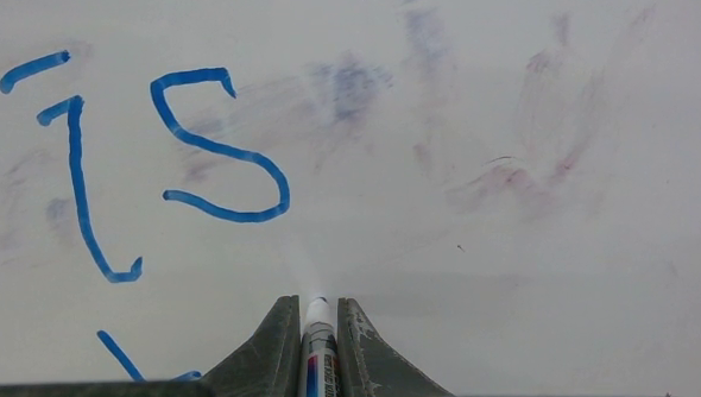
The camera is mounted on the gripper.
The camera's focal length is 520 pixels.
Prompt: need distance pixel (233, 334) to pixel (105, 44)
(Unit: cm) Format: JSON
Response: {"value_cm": 10.3}

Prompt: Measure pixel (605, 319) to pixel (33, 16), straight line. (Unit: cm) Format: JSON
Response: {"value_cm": 23.0}

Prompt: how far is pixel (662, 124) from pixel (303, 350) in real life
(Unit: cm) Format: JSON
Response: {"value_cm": 15.6}

